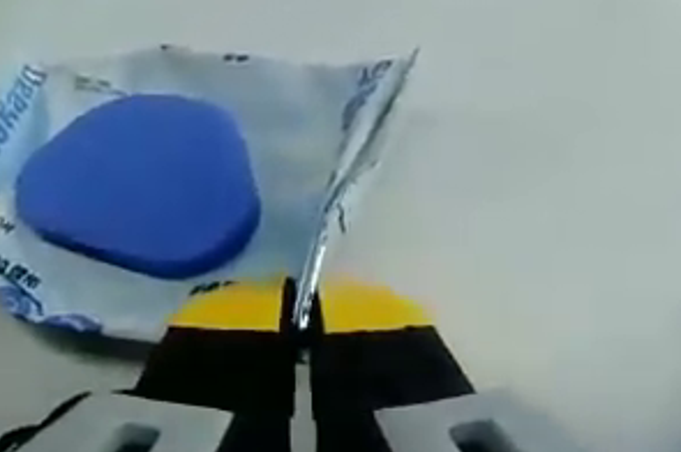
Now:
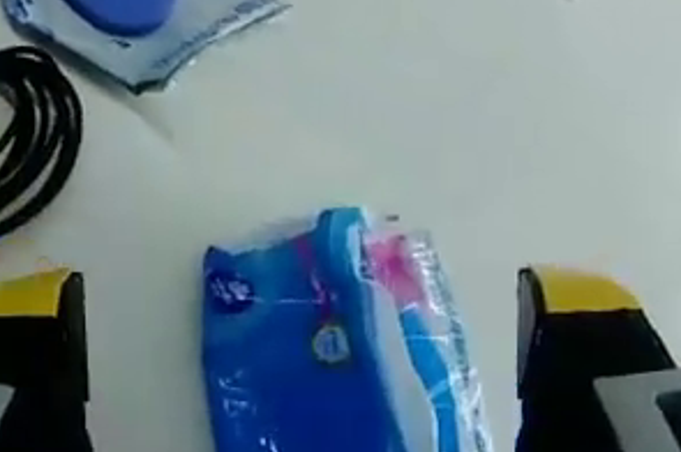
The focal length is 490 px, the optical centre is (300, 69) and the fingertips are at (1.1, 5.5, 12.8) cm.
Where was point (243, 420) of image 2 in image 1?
out of view
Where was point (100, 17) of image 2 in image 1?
[156, 260]
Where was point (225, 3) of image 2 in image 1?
[321, 130]
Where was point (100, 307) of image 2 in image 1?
out of view
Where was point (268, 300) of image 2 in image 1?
out of view
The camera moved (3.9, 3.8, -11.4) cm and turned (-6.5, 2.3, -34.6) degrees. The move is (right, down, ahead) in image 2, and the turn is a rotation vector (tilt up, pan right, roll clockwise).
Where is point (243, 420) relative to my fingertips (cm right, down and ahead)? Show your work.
Same point in image 1: out of view, so can't triangulate
Depth by eye ≈ 13.8 cm
Right of the camera ≈ -2.0 cm
Down from the camera ≈ 12.3 cm
From the fingertips = (right, down, depth) - fingertips = (-2.0, 12.3, 13.8) - (1.1, 5.5, 12.8) = (-3.1, 6.8, 1.0) cm
Would the fingertips close on that exact spot? no
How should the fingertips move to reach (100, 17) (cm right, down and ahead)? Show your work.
Same point in image 1: (156, 260)
Lens distortion: too large to triangulate
Depth by eye ≈ 26.0 cm
Right of the camera ≈ -11.3 cm
Down from the camera ≈ -2.9 cm
From the fingertips = (right, down, depth) - fingertips = (-11.3, -2.9, 26.0) - (1.1, 5.5, 12.8) = (-12.4, -8.4, 13.2) cm
Would the fingertips close on that exact spot? no
